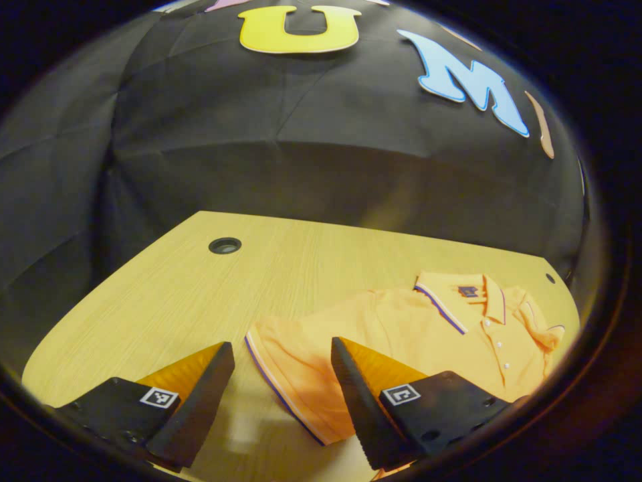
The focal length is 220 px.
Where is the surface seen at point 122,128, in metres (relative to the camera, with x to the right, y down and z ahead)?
(-0.577, -0.413, 0.347)

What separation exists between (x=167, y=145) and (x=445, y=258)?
715mm

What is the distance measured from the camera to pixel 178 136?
1.276 ft

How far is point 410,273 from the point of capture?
1.047ft

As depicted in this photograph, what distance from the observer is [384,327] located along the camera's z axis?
0.671 feet

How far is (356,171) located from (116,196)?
0.733 m

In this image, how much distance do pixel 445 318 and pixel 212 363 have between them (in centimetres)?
25.7

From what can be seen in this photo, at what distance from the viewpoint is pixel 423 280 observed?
0.950ft

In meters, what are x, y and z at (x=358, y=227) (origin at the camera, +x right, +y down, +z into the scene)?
(0.087, -0.035, 0.482)

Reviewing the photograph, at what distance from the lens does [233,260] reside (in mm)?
295

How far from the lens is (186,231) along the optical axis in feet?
1.173

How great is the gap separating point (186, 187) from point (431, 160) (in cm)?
59.1

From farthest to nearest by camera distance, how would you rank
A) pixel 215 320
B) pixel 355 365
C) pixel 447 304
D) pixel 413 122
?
pixel 413 122
pixel 447 304
pixel 215 320
pixel 355 365

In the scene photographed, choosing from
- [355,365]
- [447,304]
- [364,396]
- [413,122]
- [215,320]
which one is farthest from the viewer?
[413,122]

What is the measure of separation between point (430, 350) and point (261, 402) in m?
0.172

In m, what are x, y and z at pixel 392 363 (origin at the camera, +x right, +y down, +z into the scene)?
(0.047, 0.080, 0.103)

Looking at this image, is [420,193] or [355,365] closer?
[355,365]

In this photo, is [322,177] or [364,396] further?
[322,177]

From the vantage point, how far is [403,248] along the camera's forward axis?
39.3 centimetres

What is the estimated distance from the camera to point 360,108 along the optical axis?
0.360 metres

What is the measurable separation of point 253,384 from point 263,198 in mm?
423

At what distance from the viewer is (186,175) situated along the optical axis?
443mm

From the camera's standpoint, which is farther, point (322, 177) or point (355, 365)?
point (322, 177)
